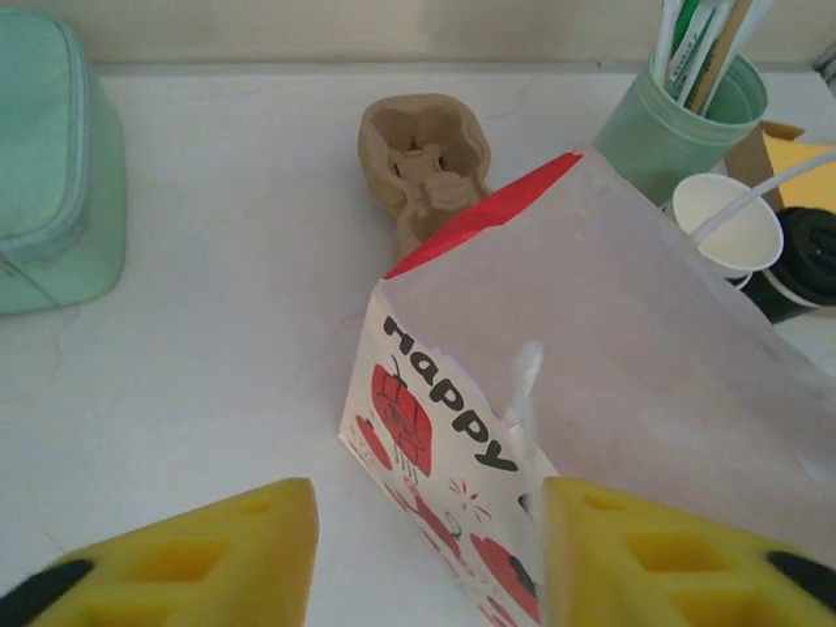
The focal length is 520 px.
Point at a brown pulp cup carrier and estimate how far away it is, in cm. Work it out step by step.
Location: (422, 144)
Edge pixels: (369, 188), (486, 143)
Apparent size = sqrt((486 - 369)^2 + (188 - 143)^2) = 125 px
Physical size: about 11.0 cm
Distance = focal length * physical size / apparent size = 520 * 11.0 / 125 = 45.8 cm
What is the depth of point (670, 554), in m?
0.071
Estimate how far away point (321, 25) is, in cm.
55.1
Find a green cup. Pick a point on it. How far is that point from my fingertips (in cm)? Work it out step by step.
Where the fingertips would meet: pixel (427, 503), depth: about 9.4 cm
Green cup: pixel (655, 143), depth: about 42.8 cm
Ahead = object depth - fingertip depth = 42.8 - 9.4 = 33.4 cm
Right of the fingertips: about 19.6 cm
Down from the fingertips: about -17.7 cm
Distance = sqrt(ahead^2 + right^2 + down^2) = sqrt(33.4^2 + 19.6^2 + (-17.7)^2) = 42.6 cm
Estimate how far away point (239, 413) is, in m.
0.398
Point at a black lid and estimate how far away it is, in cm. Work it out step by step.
Location: (805, 264)
Edge pixels: (803, 209), (803, 297)
Apparent size = 297 - 209 = 88 px
Physical size: about 7.3 cm
Distance = focal length * physical size / apparent size = 520 * 7.3 / 88 = 43.1 cm
